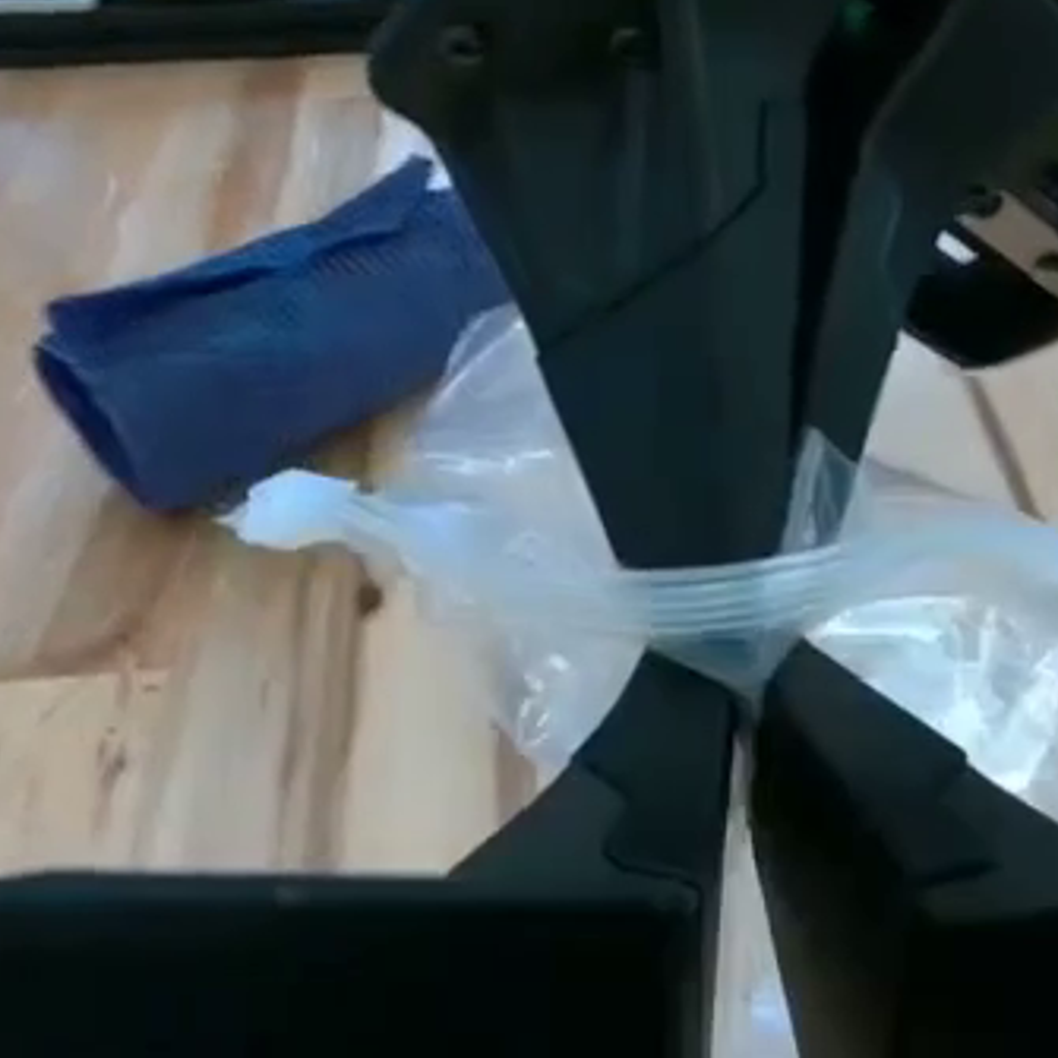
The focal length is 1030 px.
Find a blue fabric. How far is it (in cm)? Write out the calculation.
Pixel: (210, 364)
Edges: (240, 249), (315, 440)
Size in the image = sqrt((315 - 240)^2 + (440 - 249)^2) = 205 px
True size ≈ 4.4 cm
Distance from the camera = focal length * true size / size in the image = 1030 * 4.4 / 205 = 22.1 cm
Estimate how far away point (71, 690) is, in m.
0.19
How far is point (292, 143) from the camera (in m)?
0.35
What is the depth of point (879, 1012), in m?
0.06
